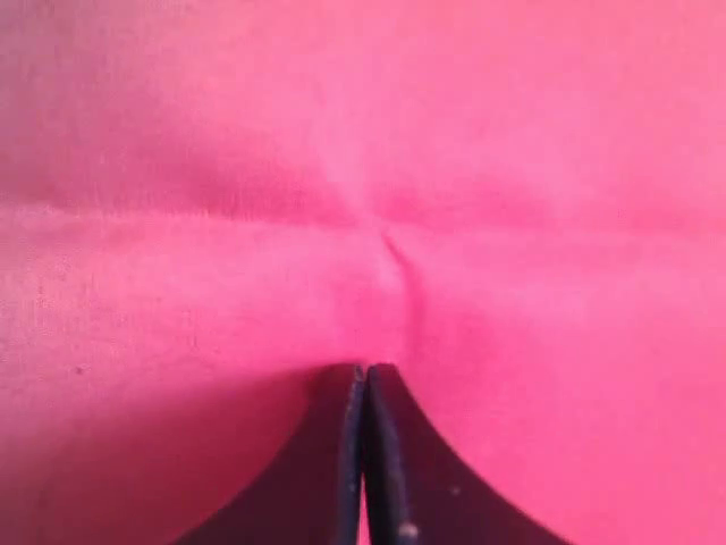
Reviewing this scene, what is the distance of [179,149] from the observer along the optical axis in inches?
4.29

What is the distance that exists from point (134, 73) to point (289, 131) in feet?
0.100

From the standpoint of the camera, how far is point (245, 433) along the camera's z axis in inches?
4.56

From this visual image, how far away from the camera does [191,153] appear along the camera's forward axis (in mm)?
110

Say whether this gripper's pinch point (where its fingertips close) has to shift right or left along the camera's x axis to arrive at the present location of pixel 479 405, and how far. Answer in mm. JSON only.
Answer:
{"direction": "right", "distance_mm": 26}

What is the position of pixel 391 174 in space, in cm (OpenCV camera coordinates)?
(0.7, -1.7, 12.0)

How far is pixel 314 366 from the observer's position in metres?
0.120

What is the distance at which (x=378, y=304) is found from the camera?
0.122 m

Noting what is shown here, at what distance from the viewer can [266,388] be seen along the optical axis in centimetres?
11.7

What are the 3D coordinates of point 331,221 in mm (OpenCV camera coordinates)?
(-6, -6, 119)

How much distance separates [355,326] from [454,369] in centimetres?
2.5

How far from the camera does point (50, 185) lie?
0.348 ft

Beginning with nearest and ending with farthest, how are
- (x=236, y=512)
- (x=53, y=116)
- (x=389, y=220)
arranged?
(x=236, y=512) < (x=53, y=116) < (x=389, y=220)

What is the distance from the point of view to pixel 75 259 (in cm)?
10.8

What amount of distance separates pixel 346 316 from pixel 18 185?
0.222 feet

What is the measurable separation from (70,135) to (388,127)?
0.203 feet

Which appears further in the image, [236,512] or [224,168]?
[224,168]

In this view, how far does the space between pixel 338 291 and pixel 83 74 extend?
0.209 ft

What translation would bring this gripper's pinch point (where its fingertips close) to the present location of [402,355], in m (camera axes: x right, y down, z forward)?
(0.008, -0.010, 0.005)

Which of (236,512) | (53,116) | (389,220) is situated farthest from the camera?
(389,220)

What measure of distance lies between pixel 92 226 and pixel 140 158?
0.017 metres

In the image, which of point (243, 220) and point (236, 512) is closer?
point (236, 512)

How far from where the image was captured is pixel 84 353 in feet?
0.352

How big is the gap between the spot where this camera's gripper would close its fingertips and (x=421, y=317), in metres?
0.023

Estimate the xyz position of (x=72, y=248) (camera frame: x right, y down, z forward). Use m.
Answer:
(-0.055, -0.001, 0.108)

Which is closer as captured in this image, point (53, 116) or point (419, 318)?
point (53, 116)
